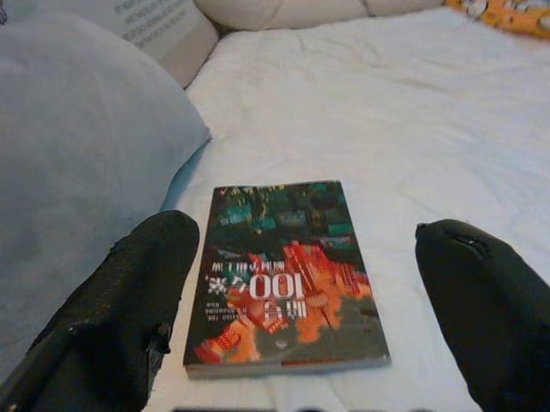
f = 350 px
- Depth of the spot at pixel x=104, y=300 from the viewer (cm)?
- 6.2 centimeters.
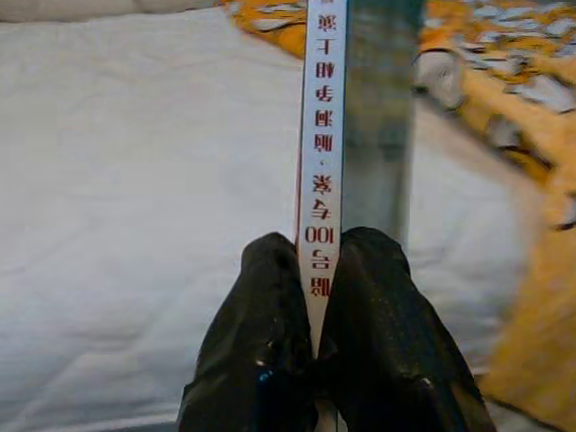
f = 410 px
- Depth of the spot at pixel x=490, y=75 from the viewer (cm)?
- 49.2 centimeters.
